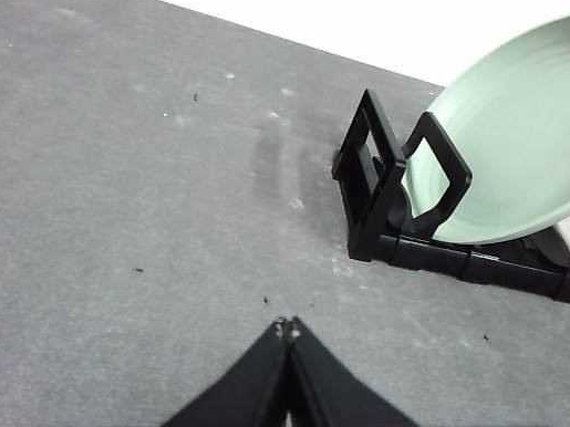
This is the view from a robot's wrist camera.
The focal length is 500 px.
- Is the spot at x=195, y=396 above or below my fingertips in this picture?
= below
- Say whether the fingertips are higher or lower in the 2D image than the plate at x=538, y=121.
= lower
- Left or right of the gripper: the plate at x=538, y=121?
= right
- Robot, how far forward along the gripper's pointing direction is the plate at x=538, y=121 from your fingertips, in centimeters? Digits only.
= 26.9
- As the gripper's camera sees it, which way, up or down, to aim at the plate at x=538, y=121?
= up
